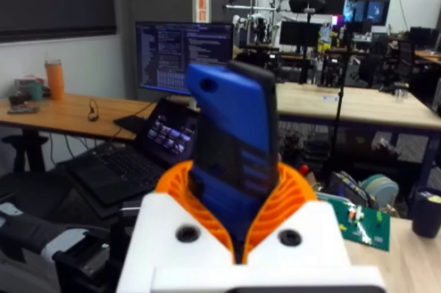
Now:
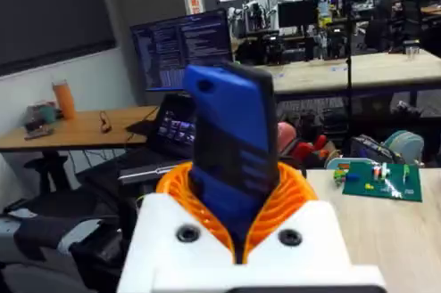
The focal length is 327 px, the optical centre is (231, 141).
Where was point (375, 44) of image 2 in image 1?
[367, 76]
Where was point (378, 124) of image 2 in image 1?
[358, 158]
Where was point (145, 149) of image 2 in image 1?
[131, 148]
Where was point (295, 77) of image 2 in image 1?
[287, 99]
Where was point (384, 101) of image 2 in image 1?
[367, 136]
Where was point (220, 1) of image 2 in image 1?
[226, 6]
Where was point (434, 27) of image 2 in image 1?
[424, 71]
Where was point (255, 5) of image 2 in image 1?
[260, 19]
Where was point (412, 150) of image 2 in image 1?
[387, 195]
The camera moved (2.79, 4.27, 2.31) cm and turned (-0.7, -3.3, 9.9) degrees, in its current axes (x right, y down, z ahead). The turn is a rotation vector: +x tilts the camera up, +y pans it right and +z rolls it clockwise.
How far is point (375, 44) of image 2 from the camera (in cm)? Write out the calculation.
In image 1: (367, 76)
Lens distortion: small
Corrected for the turn = (367, 76) rotated by (0.7, 3.3, -9.9) degrees = (376, 45)
Parallax in x = 376 - 375 = 1 px, too small to triangulate
Estimated depth ~ 571.8 cm
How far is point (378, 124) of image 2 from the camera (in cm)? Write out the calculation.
In image 1: (358, 158)
Lens distortion: small
Corrected for the turn = (358, 158) rotated by (0.7, 3.3, -9.9) degrees = (381, 130)
Parallax in y = 130 - 124 = 6 px, too small to triangulate
Estimated depth ~ 251.1 cm
